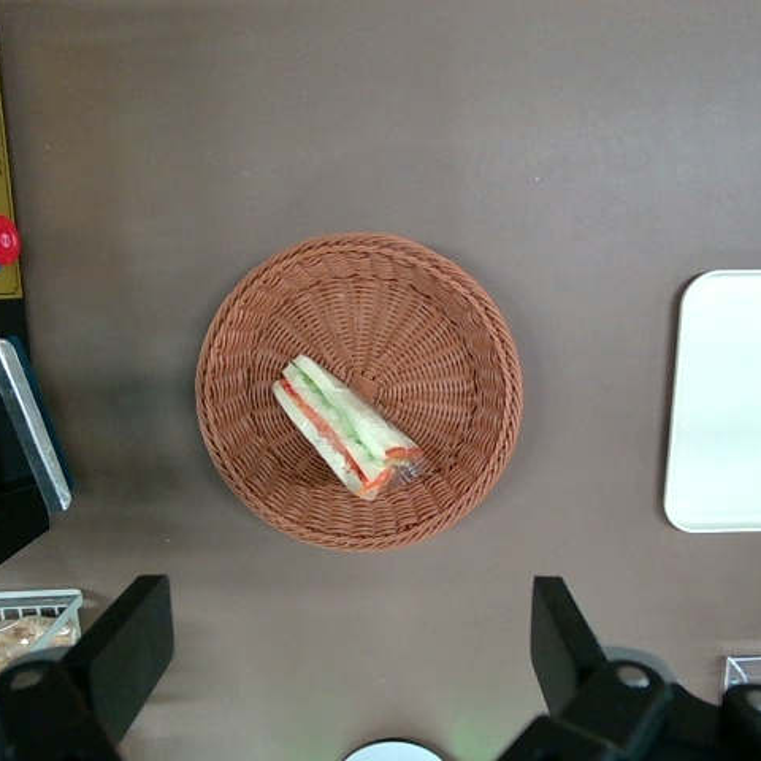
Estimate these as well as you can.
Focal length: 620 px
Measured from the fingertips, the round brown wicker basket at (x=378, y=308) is 42.7 centimeters away.
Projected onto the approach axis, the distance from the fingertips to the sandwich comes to 33.1 centimeters.
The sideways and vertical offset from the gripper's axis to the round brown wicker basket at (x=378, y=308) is 0.8 centimeters left and 5.8 centimeters up.
